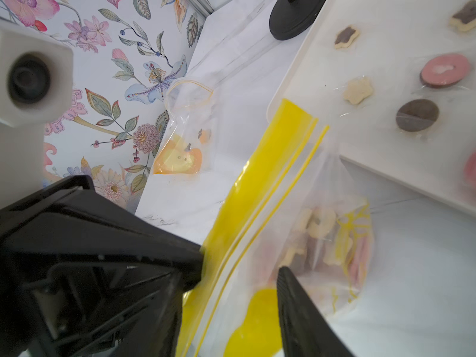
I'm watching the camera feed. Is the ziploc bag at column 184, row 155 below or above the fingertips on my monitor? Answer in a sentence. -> The ziploc bag at column 184, row 155 appears above the fingertips in the shot.
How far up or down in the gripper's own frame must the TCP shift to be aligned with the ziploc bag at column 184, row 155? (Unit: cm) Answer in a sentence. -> The TCP, moving up or down in the end effector's frame to center on the ziploc bag at column 184, row 155, needs to go 7.6 centimeters down.
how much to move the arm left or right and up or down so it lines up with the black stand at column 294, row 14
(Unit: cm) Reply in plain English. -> Needs 11.3 centimeters to the right and 16.0 centimeters up to point at the black stand at column 294, row 14.
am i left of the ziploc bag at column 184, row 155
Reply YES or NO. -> NO
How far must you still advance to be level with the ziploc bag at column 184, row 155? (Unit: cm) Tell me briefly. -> About 33.8 centimeters.
